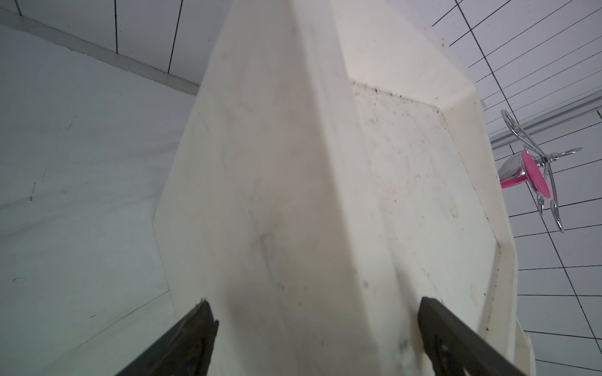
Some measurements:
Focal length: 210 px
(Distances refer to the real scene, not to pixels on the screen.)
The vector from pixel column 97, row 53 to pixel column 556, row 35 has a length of 0.672 meters.
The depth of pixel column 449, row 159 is 0.210 meters.
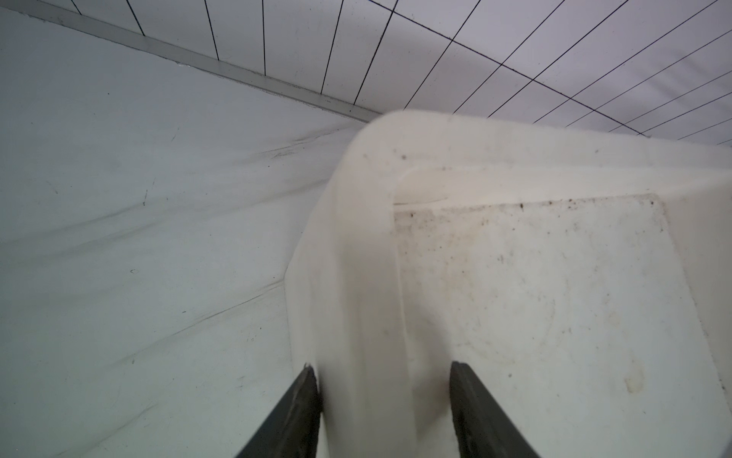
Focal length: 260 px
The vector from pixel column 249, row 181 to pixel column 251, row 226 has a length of 0.051 meters.
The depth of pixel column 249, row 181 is 0.305 meters.
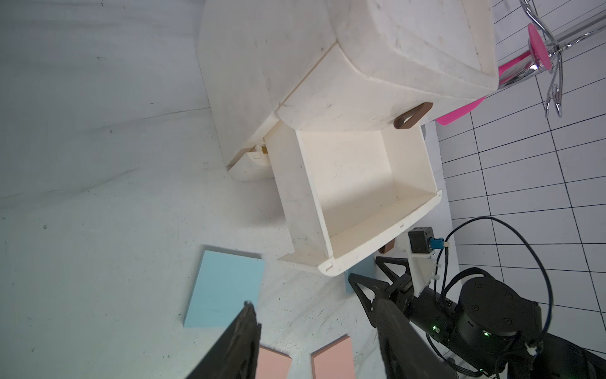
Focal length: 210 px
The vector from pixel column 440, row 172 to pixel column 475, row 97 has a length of 0.484 meters.
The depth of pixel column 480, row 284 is 0.262 meters.
